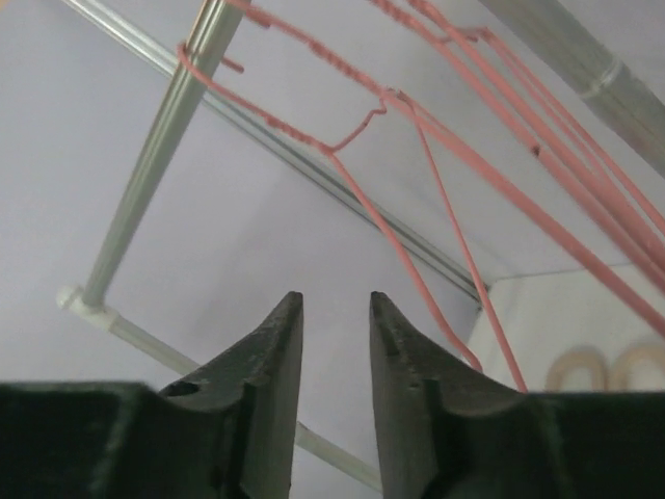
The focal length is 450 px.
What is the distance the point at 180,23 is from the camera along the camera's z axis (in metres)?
0.670

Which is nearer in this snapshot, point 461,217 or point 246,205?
point 461,217

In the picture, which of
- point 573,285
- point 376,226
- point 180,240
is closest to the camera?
point 573,285

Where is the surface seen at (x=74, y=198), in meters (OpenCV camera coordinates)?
(-0.398, -0.079, 0.694)

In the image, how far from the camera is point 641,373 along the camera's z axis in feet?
1.632

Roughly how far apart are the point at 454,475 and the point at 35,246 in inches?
30.15

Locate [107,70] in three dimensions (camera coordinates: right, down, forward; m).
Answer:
(-0.368, -0.294, 0.735)

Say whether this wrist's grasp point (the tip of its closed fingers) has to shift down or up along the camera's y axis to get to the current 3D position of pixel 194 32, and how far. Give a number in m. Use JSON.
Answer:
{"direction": "up", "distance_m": 0.130}

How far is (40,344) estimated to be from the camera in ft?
2.144

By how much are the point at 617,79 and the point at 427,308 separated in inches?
28.44

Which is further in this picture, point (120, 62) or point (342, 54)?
point (120, 62)

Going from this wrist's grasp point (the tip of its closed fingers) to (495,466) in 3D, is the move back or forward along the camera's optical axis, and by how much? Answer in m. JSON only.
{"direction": "back", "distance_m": 0.109}

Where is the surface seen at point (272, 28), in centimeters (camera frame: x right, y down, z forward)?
(-7.7, -28.8, 58.2)

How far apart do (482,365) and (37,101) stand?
0.826 m

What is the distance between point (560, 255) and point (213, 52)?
61.1 cm

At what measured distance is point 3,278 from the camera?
649 mm

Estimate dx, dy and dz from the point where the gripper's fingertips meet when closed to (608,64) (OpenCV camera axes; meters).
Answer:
(0.118, -0.097, 0.041)

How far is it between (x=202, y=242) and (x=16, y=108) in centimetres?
33.9

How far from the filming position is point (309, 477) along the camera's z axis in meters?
0.765

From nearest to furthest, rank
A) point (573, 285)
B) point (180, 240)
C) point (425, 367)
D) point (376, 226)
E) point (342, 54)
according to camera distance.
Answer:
point (425, 367), point (342, 54), point (573, 285), point (180, 240), point (376, 226)

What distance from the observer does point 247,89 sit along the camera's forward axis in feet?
2.403

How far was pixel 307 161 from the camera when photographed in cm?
81.1

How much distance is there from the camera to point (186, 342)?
0.725 meters

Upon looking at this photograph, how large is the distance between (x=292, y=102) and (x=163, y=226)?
0.947 ft

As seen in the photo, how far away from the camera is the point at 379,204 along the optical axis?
832 mm

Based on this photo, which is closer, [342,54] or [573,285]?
[342,54]

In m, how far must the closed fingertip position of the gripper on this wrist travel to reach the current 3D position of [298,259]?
0.662
